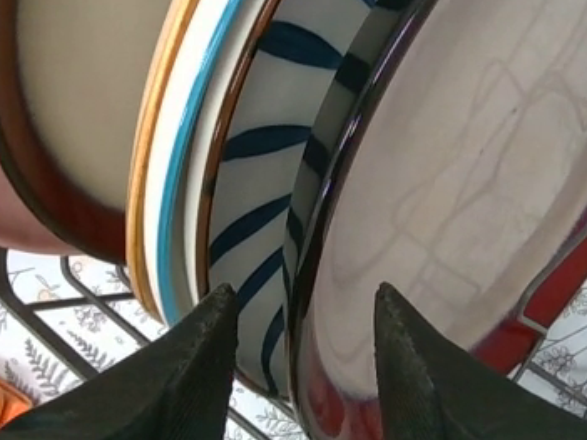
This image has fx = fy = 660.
pixel (101, 367) distance from viewpoint:
0.360 m
pixel (261, 288) depth (from camera):
0.188 m
front-most of pixel (114, 40), pixel (226, 343):
pixel (226, 343)
distance camera to pixel (480, 402):
0.081 m
